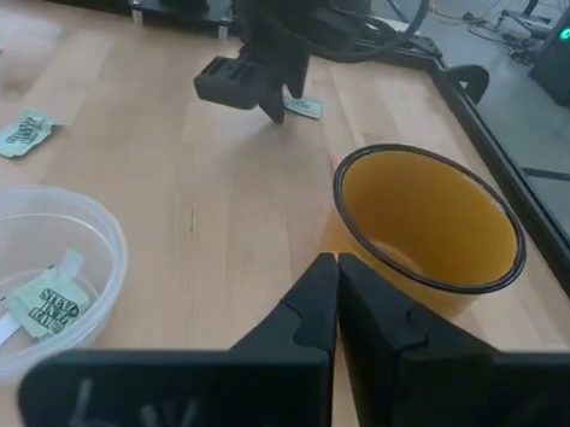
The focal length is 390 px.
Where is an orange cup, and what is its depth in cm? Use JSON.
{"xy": [429, 229], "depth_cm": 27.5}
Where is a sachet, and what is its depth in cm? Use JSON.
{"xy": [48, 303], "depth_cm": 21.7}
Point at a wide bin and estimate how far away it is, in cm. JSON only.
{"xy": [15, 278], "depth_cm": 23.0}
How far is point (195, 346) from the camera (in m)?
0.231
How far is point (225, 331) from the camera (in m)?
0.242
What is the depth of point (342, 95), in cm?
47.9
